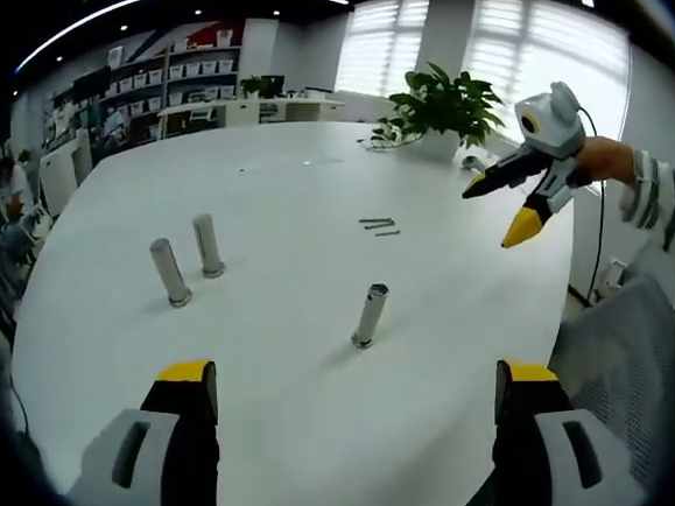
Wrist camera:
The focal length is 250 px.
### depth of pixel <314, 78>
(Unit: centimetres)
~385.0 centimetres

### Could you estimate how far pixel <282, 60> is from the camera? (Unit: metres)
~3.910 metres

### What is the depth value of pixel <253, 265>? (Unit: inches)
~10.0 inches

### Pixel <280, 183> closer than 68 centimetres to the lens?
yes

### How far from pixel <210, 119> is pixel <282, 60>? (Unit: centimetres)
~206.8 centimetres

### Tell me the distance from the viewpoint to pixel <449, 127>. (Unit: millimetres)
~667 millimetres

